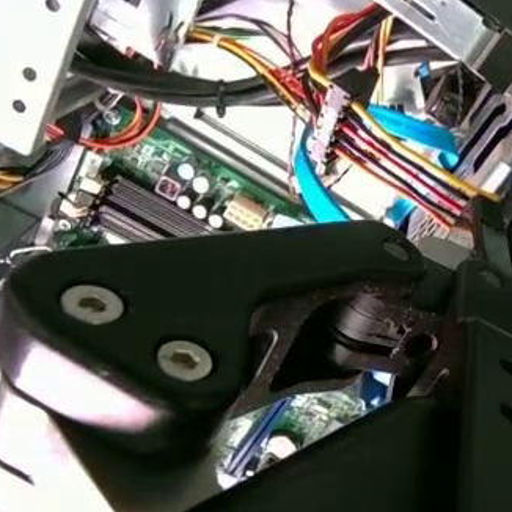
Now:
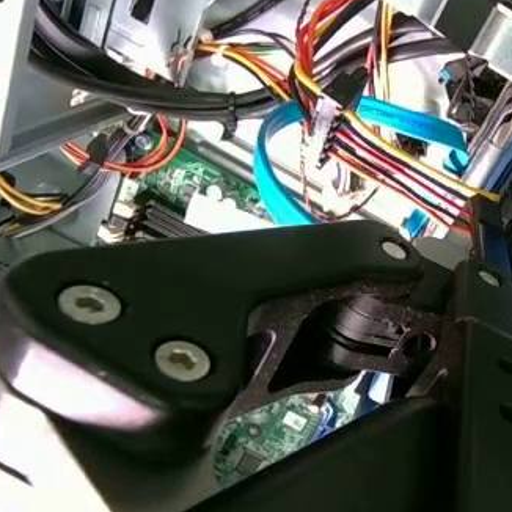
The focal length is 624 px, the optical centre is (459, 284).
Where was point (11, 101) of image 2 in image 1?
[50, 102]
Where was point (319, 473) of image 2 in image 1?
on the gripper
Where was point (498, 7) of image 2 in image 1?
out of view
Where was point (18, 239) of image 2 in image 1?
out of view
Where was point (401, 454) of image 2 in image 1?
on the gripper
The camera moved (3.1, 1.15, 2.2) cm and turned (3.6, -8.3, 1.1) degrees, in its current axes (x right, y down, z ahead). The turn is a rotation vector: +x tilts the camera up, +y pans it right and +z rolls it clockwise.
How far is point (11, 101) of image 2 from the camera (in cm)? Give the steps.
Match in image 1: (50, 102)
Lens distortion: too large to triangulate
Depth by eye ≈ 15.9 cm
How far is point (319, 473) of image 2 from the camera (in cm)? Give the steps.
Match in image 1: it moves with the camera, so can't triangulate
Depth by eye ≈ 7.2 cm
